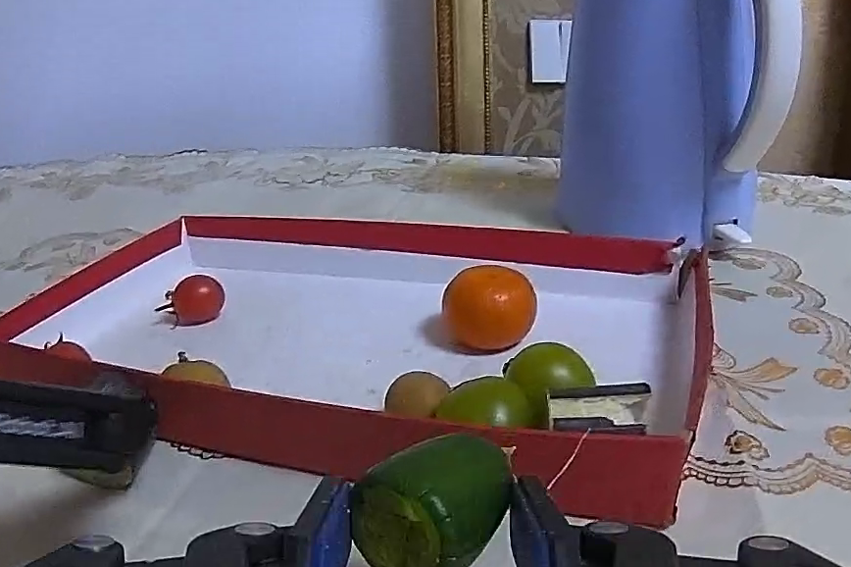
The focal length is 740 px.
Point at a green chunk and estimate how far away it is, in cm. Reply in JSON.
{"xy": [425, 513], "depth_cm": 12.5}
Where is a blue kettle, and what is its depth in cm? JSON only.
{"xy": [685, 43], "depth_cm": 41.9}
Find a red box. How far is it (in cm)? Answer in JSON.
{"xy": [331, 305], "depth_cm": 39.1}
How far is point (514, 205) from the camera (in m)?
0.577
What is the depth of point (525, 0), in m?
0.929
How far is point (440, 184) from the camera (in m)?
0.636
